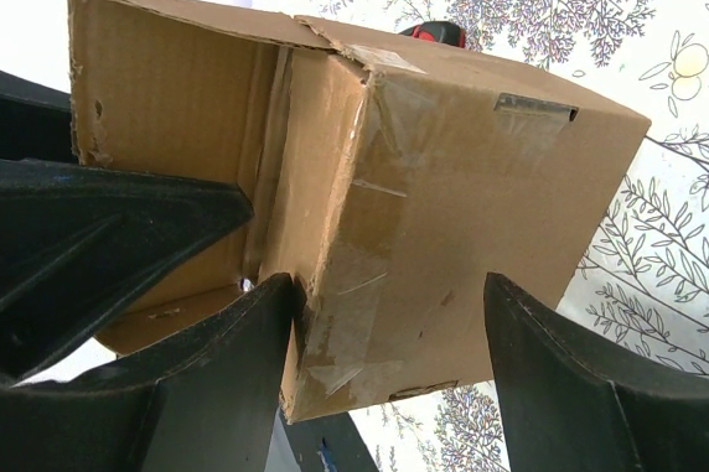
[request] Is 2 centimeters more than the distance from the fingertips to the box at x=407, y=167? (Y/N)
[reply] N
